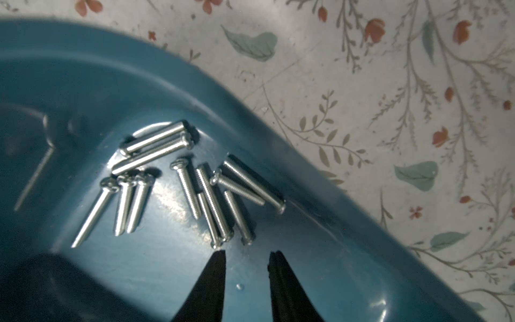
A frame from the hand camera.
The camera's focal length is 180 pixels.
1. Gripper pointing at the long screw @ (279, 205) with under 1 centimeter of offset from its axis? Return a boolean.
false
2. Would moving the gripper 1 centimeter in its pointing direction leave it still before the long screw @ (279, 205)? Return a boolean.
true
